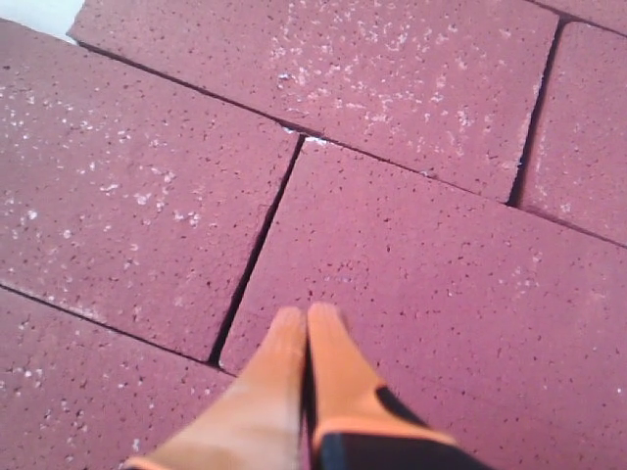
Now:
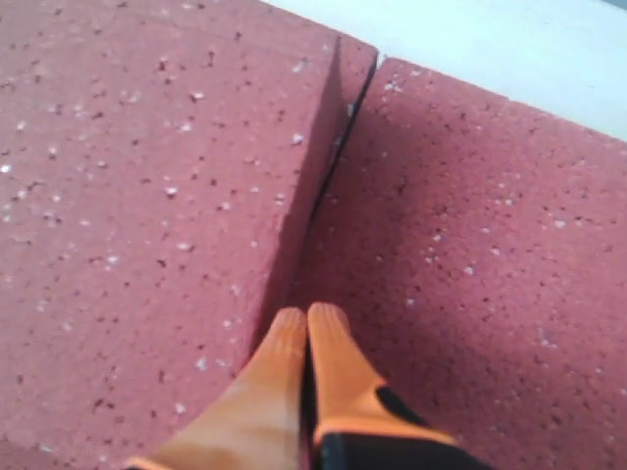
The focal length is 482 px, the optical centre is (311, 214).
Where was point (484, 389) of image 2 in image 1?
out of view
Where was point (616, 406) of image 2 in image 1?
out of view
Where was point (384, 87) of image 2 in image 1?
out of view
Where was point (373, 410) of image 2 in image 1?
on the gripper
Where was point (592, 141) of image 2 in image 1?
out of view
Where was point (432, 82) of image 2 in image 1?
out of view
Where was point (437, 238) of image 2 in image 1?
out of view
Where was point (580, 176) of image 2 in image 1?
out of view
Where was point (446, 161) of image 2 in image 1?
out of view
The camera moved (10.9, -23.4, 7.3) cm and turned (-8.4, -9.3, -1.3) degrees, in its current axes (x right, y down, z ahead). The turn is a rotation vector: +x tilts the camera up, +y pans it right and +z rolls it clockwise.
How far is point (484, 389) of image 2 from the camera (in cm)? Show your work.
Same point in image 1: out of view, so can't triangulate
Estimated depth ~ 15.7 cm
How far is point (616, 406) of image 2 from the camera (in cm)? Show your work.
Same point in image 1: out of view, so can't triangulate
Estimated depth ~ 15.3 cm
